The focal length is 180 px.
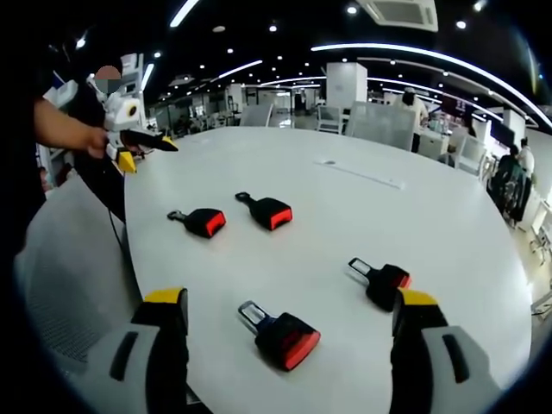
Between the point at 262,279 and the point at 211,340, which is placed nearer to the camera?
the point at 211,340

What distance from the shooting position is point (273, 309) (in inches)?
7.23

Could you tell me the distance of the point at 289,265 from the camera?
23.8cm

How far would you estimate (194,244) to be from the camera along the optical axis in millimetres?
275

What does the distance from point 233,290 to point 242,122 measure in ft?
6.14

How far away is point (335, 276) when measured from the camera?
218 mm

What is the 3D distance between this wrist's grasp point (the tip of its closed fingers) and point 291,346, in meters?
0.06

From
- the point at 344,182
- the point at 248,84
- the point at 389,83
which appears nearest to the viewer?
the point at 344,182

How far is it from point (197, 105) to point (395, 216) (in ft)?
24.66

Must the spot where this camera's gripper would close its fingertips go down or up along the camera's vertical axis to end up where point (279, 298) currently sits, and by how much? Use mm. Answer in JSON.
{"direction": "down", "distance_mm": 40}

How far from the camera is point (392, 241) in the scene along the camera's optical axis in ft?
0.86

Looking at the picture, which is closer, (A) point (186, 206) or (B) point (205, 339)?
(B) point (205, 339)

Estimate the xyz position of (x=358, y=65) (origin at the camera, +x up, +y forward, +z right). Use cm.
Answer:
(417.7, 357.9, 216.8)

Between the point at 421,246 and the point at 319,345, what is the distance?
239 mm

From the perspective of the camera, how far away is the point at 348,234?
0.29m

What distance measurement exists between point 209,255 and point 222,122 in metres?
5.87

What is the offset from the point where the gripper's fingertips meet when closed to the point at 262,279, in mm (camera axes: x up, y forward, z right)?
(-25, 94, -29)

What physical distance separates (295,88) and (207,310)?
731.8 cm

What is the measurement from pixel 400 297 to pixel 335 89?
5730 mm

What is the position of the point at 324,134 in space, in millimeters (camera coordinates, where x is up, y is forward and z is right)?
(515, 1109, 282)

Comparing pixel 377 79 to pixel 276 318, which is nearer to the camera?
pixel 276 318

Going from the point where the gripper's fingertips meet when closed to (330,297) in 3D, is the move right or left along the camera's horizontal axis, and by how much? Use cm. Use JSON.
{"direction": "right", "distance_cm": 5.3}

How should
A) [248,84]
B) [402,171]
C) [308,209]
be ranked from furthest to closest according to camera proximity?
[248,84]
[402,171]
[308,209]

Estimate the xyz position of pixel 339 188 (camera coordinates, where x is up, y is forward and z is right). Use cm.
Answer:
(5.7, 42.8, 14.0)

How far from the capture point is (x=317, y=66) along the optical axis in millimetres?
4763

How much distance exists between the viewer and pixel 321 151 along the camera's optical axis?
72.0 cm

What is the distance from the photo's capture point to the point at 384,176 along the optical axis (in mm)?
490
